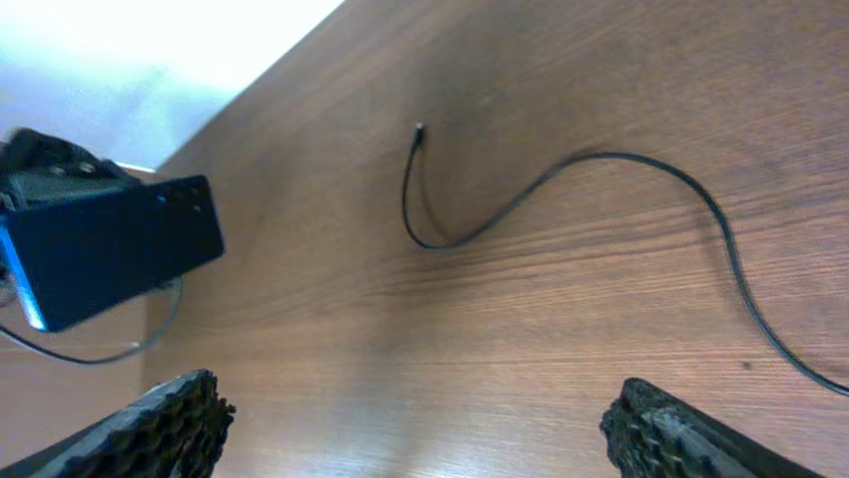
Q: Give the lateral move that would center the gripper on the phone near (96,247). Use mm. No need to be exact.
A: Left by 217 millimeters.
Q: Project the fingertip-to-phone near (96,247) vector onto the approach axis: how long is it? Use mm. No need to be exact.
A: Around 182 millimeters.
